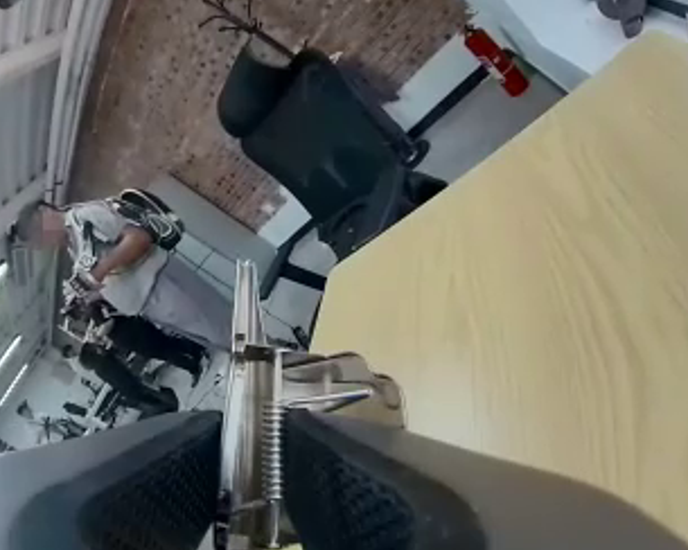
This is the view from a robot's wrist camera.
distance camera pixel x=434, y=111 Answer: Roughly 236.2 cm.
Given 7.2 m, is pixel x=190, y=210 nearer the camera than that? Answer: Yep.
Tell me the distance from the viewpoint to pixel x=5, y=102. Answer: Roughly 169.5 cm.
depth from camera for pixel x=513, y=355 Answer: Roughly 28.8 cm.
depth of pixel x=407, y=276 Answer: Roughly 47.0 cm.
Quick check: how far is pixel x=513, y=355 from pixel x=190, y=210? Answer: Roughly 312.7 cm.
